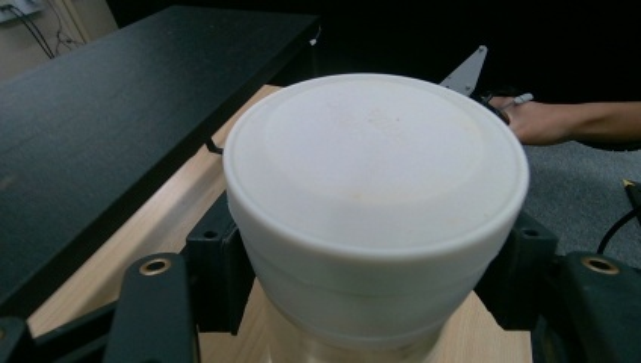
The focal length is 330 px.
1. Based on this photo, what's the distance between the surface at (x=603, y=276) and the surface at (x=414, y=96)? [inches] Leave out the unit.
2.1
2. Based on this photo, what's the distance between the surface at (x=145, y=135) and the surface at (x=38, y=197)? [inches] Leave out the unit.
2.5
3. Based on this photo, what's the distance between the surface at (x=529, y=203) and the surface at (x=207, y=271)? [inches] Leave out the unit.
57.0
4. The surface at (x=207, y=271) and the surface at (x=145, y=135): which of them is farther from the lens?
surface at (x=145, y=135)
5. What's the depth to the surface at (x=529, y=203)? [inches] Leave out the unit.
49.5
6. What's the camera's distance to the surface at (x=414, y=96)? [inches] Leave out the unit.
3.3
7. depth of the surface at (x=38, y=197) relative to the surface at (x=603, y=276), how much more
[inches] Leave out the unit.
4.2
